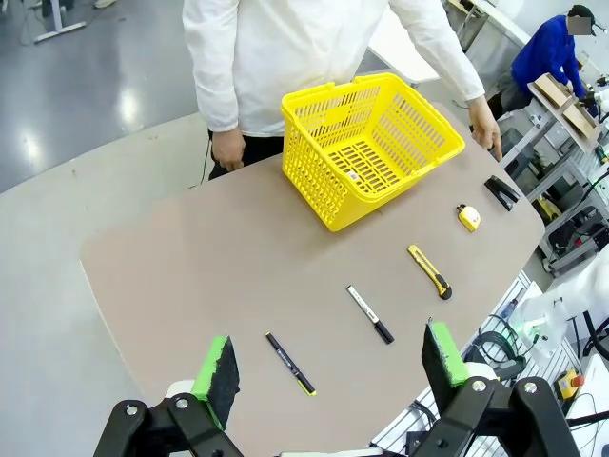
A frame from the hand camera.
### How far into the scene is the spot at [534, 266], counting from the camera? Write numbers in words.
Seven feet.

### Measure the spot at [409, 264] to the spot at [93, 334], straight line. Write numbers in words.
Four feet.

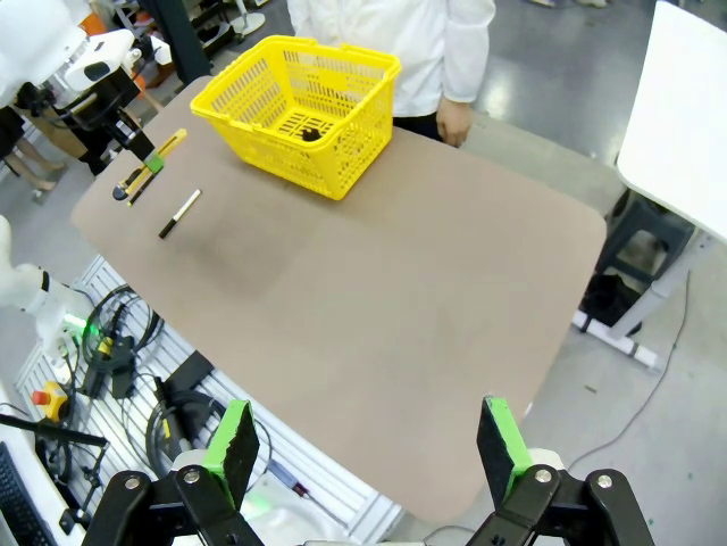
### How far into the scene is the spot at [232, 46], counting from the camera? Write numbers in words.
Nine feet.

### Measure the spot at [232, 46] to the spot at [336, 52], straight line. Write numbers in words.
Nine feet.

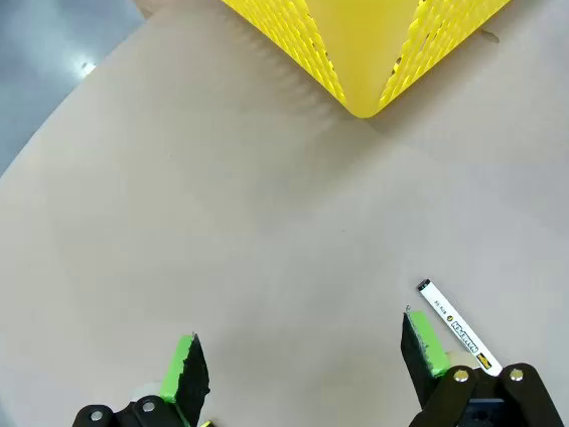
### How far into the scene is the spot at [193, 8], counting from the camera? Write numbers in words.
One foot.

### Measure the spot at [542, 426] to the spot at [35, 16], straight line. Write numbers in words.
Eight feet.

